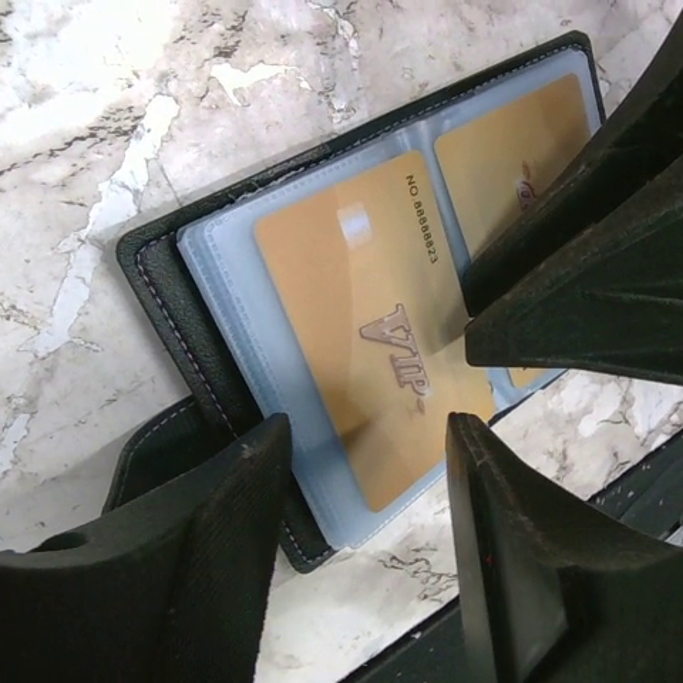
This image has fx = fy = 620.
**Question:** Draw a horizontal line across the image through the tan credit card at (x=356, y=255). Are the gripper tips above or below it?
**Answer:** below

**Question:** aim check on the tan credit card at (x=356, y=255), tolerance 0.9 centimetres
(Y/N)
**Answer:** N

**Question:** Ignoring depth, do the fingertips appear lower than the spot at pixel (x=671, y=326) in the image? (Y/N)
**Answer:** Y

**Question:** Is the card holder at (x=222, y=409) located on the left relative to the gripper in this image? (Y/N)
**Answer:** Y

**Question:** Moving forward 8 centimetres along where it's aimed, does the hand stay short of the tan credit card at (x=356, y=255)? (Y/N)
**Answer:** N

